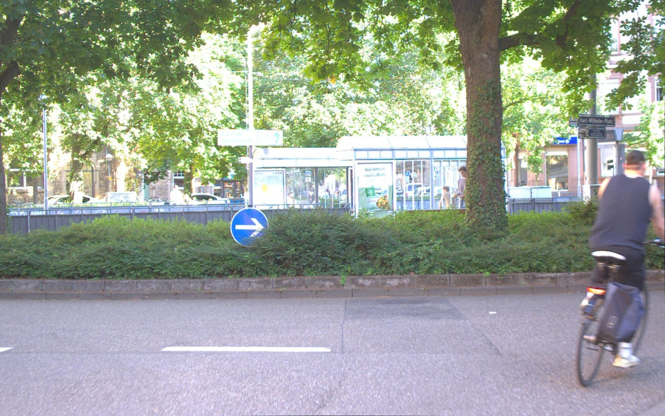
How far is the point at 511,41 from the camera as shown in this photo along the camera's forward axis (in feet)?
65.7

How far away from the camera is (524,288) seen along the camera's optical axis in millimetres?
16718

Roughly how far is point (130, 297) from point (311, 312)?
4079 millimetres

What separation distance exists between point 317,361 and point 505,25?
35.0 ft

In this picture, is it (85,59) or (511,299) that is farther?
(85,59)

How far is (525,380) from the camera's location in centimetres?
895

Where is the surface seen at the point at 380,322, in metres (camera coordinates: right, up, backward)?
(0.55, -1.28, -12.93)

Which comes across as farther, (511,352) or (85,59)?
(85,59)

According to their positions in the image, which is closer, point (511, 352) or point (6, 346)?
point (511, 352)

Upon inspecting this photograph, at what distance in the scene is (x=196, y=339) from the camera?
1167cm

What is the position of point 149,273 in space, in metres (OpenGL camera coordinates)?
(-2.72, -1.04, -17.81)

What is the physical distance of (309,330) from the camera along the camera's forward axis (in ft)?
40.6

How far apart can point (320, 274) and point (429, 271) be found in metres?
1.61

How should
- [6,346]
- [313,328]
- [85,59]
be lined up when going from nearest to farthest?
[6,346] < [313,328] < [85,59]

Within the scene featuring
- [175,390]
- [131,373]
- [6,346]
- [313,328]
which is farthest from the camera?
[313,328]

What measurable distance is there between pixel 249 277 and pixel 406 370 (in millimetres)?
8379

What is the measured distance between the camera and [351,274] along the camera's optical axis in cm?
1728

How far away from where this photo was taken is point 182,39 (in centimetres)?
2227

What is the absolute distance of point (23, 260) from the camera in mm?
18313

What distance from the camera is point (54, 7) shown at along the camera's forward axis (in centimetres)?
2249

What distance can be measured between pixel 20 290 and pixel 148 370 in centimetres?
876

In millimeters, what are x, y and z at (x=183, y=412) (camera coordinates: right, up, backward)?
(-981, -1378, -7921)

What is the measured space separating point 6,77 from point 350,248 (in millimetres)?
7564
